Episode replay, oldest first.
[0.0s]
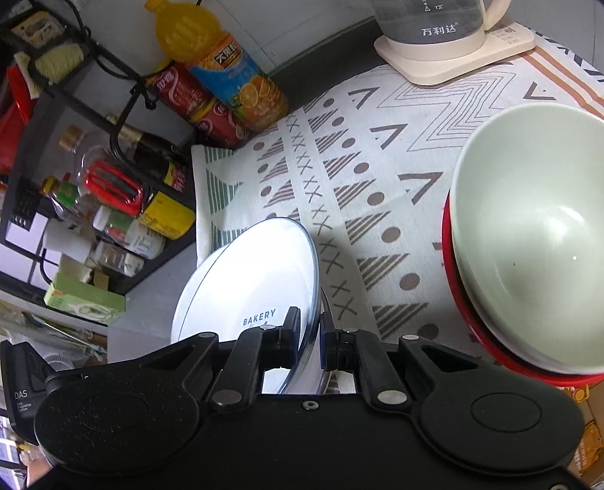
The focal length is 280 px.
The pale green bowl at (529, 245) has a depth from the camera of 15.7 centimetres.
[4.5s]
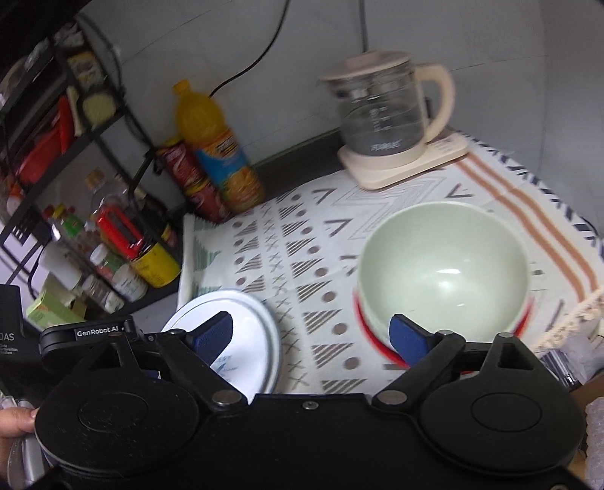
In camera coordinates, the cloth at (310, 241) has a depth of 43.7 centimetres.
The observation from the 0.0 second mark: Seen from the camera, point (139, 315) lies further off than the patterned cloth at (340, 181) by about 13.8 centimetres.
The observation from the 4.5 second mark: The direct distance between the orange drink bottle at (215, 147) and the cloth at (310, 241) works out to 23.3 centimetres.
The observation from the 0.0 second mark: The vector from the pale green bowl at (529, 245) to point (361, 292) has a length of 15.0 centimetres.
